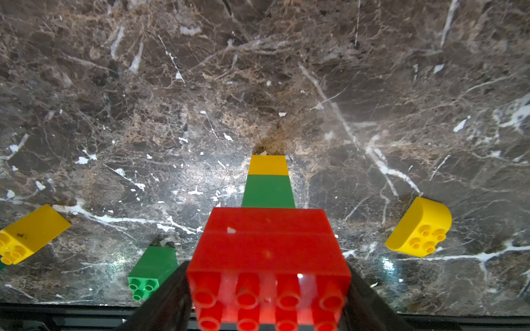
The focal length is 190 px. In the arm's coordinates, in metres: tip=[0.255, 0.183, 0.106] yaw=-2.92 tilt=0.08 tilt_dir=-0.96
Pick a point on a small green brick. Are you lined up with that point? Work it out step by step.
Small green brick: at (267, 189)
Spot straight below the gripper: (265, 270)
Gap right in the picture ≈ 0.000 m
Gap up in the picture ≈ 0.020 m
Picture right, in the arm's axes = (cos(yaw), sin(yaw)) = (cos(-2.92), sin(-2.92)) = (-0.976, -0.220)
Picture up, in the arm's axes = (-sin(yaw), cos(yaw)) = (0.220, -0.976)
Move = gap right × picture right + gap up × picture up = 0.000 × (-0.976, -0.220) + 0.020 × (0.220, -0.976) = (0.004, -0.020) m
Target = tip + move = (0.255, 0.183) + (0.004, -0.020) = (0.259, 0.163) m
Distance to move = √(0.004² + (-0.020)²) = 0.02040 m
Lined up (within 0.02 m)? 0.02040 ≥ 0.02, so no
